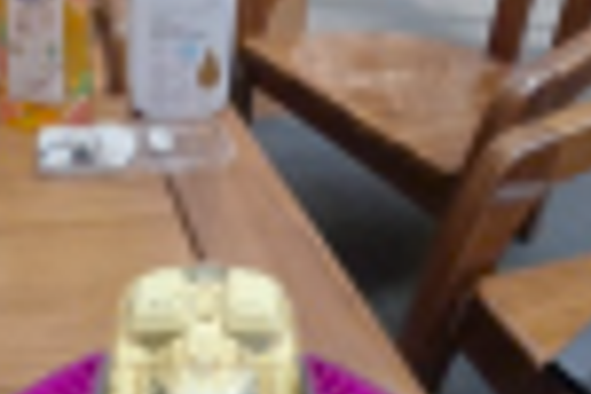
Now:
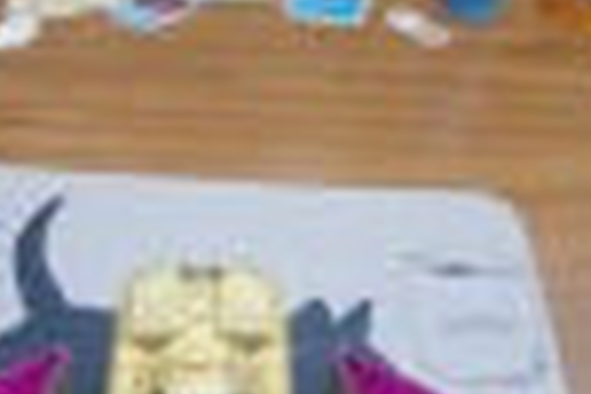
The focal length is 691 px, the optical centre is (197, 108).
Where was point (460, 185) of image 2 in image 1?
out of view
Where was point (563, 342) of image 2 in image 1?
out of view
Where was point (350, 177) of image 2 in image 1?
out of view
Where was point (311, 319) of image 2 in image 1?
out of view
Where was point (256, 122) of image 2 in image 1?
out of view
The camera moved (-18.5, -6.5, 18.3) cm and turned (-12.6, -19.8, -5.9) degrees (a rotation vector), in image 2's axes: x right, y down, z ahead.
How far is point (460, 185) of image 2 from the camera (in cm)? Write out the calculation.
Match in image 1: out of view, so can't triangulate
Depth ~ 28.7 cm
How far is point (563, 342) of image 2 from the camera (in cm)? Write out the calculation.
Match in image 1: out of view, so can't triangulate
Depth ~ 21.7 cm
